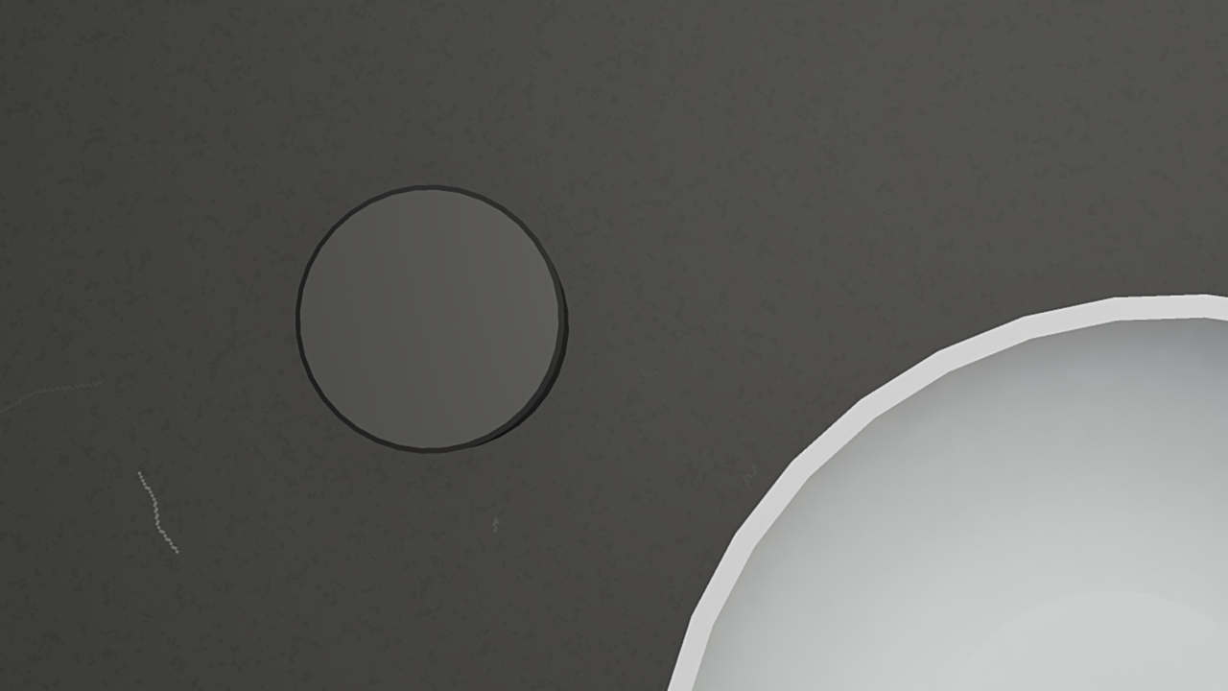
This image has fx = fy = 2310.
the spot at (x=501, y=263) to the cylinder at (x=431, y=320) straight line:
0.013 m
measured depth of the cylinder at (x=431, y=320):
0.324 m
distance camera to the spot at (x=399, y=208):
0.324 m
